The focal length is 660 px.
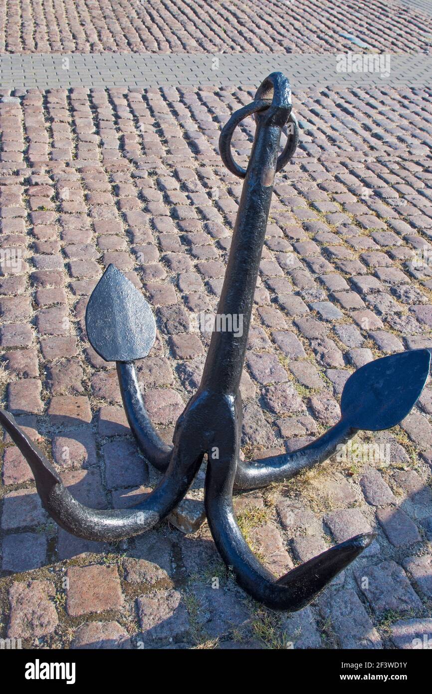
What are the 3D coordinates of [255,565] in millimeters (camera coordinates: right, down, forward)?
(132, 728, 2197)

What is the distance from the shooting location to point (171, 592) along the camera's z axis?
227 centimetres

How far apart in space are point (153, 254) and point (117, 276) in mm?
1321

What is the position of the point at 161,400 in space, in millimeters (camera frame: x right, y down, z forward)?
(-251, 246, 3059)

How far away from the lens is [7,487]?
257cm

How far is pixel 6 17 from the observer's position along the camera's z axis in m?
7.90

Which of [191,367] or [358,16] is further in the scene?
[358,16]

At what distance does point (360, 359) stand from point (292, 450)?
78cm

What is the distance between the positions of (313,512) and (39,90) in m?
5.06

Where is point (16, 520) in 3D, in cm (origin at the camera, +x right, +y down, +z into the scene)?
(-74, 64, 244)

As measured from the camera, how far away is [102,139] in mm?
5367

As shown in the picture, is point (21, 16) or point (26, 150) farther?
point (21, 16)

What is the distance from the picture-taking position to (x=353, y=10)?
31.4 ft

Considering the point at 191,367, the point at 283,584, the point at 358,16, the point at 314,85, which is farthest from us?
the point at 358,16

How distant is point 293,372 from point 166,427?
0.75 metres

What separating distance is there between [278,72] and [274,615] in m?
1.72

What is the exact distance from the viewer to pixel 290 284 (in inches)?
156

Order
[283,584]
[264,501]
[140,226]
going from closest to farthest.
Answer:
[283,584] → [264,501] → [140,226]

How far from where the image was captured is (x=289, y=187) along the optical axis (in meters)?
5.01

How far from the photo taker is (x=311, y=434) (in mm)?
2977

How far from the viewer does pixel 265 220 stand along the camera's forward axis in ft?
6.64

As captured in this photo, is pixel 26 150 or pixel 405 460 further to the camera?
pixel 26 150

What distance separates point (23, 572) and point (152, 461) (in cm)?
62
